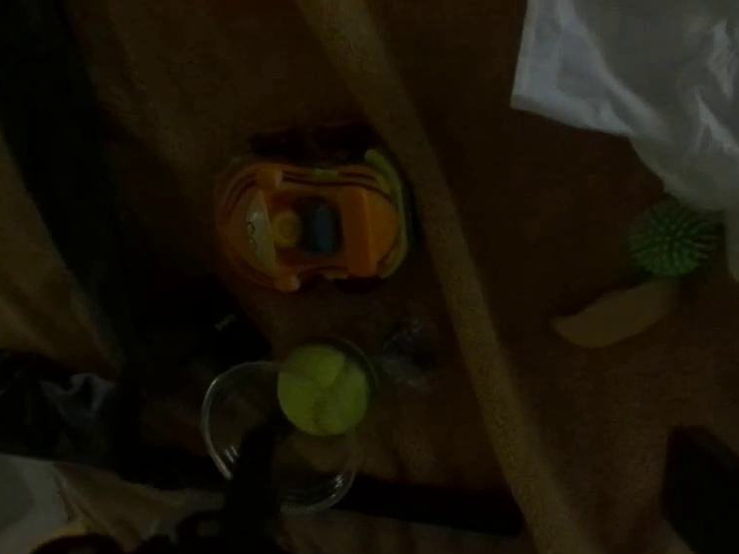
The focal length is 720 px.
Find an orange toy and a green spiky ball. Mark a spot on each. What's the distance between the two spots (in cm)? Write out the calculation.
Orange toy: at (316, 226), depth ≈ 39.8 cm
Green spiky ball: at (675, 239), depth ≈ 35.0 cm
Difference across the image ≈ 17.7 cm
Depth difference = 39.8 - 35.0 = 4.8 cm
Total distance = sqrt(difference across the image^2 + depth difference^2) = sqrt(17.7^2 + 4.8^2) = 18.3 cm
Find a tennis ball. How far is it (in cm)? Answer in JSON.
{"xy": [325, 388], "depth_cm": 45.1}
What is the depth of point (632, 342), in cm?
40.4
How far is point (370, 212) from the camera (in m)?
0.381
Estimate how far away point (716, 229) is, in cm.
35.0
